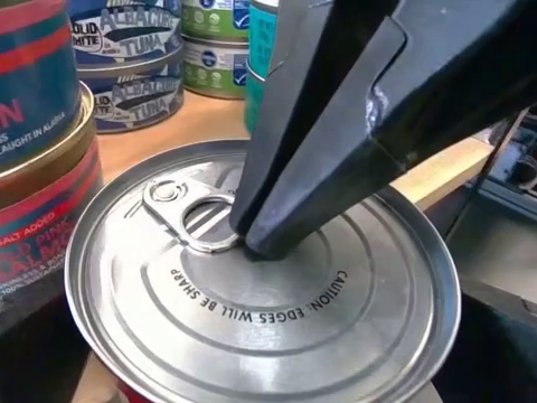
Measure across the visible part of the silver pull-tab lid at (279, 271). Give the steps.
Real size ~ 8.8 cm
Opposite edges: (65, 271), (455, 271)
Apparent size = 455 - 65 = 390 px
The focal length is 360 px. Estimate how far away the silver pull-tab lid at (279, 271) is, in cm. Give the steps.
Distance from the camera = focal length * real size / apparent size = 360 * 8.8 / 390 = 8.1 cm
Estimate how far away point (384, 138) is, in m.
0.072
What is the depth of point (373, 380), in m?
0.068
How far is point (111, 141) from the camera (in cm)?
17.7
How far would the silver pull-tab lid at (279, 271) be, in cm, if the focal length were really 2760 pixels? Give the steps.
Distance from the camera = focal length * real size / apparent size = 2760 * 8.8 / 390 = 62.3 cm
